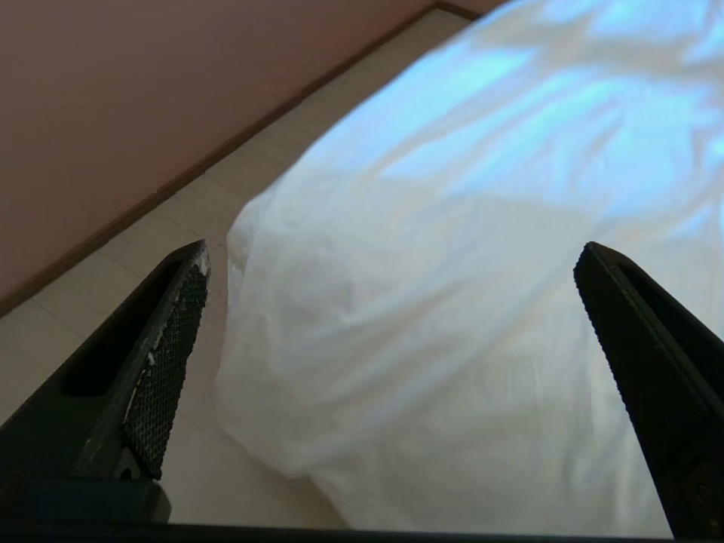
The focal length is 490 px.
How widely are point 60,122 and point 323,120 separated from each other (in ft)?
2.952

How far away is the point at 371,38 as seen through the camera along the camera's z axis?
2.055 metres

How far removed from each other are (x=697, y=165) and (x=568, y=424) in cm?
43.9

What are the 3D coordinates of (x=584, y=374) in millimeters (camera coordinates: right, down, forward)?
(239, 110, 528)

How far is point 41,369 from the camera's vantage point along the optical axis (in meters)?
1.037

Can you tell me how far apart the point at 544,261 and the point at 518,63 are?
438mm

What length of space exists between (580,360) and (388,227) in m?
0.271

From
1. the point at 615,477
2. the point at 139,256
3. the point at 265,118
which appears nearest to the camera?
the point at 615,477

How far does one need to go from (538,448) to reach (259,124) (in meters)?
1.405

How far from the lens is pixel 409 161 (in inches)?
26.00

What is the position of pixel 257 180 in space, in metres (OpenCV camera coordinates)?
(-0.321, -0.280, 1.497)

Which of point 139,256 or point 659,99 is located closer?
point 659,99

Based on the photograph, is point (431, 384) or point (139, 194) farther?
point (139, 194)

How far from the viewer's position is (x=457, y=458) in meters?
0.575

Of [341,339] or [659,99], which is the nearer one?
[341,339]

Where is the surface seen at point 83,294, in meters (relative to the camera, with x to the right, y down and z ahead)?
(-0.683, 0.056, 1.177)

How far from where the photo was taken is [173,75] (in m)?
1.232

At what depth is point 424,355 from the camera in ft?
1.907

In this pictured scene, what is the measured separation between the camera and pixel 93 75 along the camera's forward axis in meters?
1.037

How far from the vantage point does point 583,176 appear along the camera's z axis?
2.226 feet

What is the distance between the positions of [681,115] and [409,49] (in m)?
1.570

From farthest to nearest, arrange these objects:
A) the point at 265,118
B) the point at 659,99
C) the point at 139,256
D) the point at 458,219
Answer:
the point at 265,118
the point at 139,256
the point at 659,99
the point at 458,219

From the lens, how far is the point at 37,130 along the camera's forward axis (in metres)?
0.986
